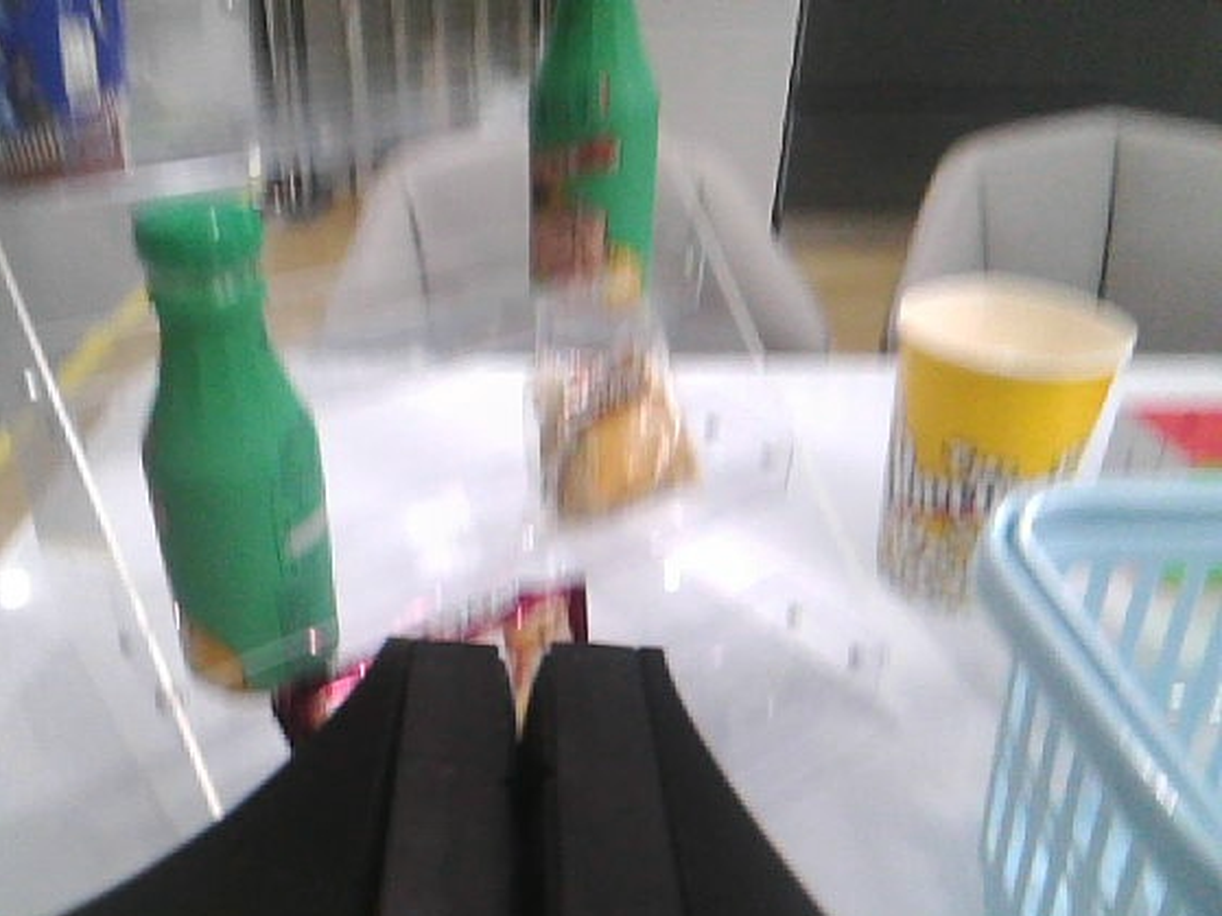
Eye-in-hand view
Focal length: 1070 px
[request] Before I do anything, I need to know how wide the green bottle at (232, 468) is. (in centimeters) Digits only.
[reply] 6
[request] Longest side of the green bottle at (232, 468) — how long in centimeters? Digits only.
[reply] 19
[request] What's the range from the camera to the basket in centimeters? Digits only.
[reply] 43
